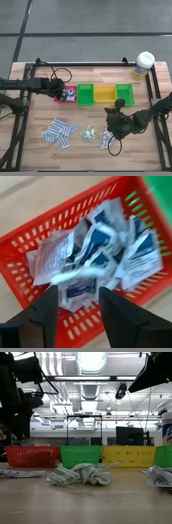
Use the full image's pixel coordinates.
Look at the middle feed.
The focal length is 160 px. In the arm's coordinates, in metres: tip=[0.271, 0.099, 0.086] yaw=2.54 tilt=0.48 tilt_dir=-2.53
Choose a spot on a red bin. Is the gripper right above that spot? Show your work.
Red bin: at (14, 256)
Spot straight below the gripper: (69, 290)
Gap right in the picture ≈ -0.054 m
Gap up in the picture ≈ 0.033 m
Picture right, in the arm's axes = (cos(yaw), sin(yaw)) = (cos(2.54), sin(2.54)) = (-0.824, 0.566)
Picture up, in the arm's axes = (-sin(yaw), cos(yaw)) = (-0.566, -0.824)
Move = gap right × picture right + gap up × picture up = -0.054 × (-0.824, 0.566) + 0.033 × (-0.566, -0.824) = (0.026, -0.058) m
Goal = tip + move = (0.271, 0.099) + (0.026, -0.058) = (0.297, 0.041) m
Length of the move = √(0.026² + (-0.058)²) = 0.064 m
Lined up (within 0.02 m)? 0.064 ≥ 0.02, so no
